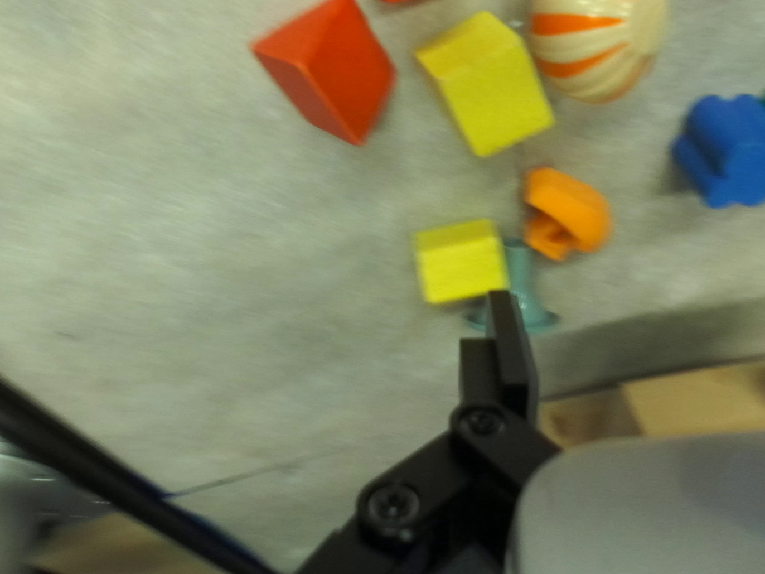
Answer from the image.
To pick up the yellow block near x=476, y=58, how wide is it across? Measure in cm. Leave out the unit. 3.4
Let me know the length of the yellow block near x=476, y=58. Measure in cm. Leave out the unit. 4.9
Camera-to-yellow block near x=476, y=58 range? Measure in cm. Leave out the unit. 21.2
